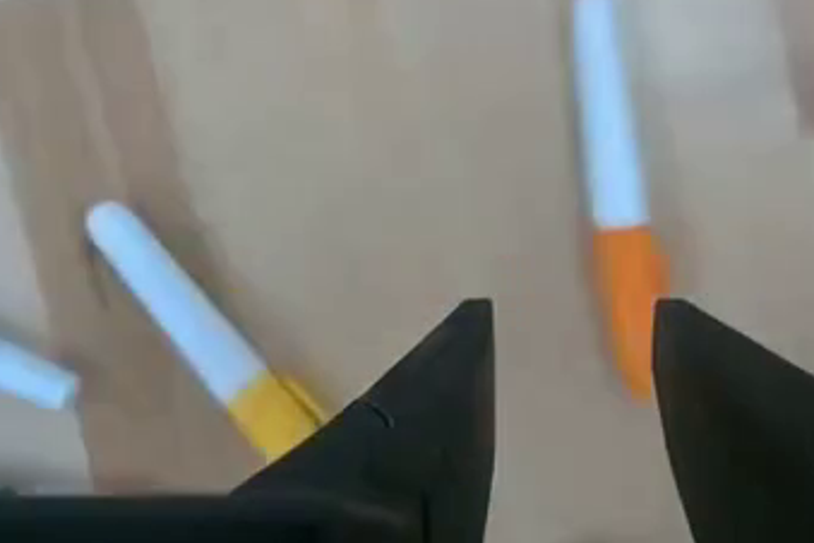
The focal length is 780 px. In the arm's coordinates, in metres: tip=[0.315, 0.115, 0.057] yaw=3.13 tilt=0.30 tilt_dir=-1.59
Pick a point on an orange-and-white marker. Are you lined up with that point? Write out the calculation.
Orange-and-white marker: at (632, 270)
Spot straight below the gripper: (546, 256)
Offset right in the picture ≈ 0.018 m
Offset up in the picture ≈ -0.002 m
Picture right, in the arm's axes = (cos(yaw), sin(yaw)) = (cos(3.13), sin(3.13)) = (-1.000, 0.012)
Picture up, in the arm's axes = (-sin(yaw), cos(yaw)) = (-0.012, -1.000)
Move = offset right × picture right + offset up × picture up = 0.018 × (-1.000, 0.012) + (-0.002) × (-0.012, -1.000) = (-0.018, 0.002) m
Goal = tip + move = (0.315, 0.115) + (-0.018, 0.002) = (0.297, 0.117) m
Distance to move = √((-0.018)² + 0.002²) = 0.018 m
Lined up (within 0.02 m)? 0.018 < 0.02, so yes
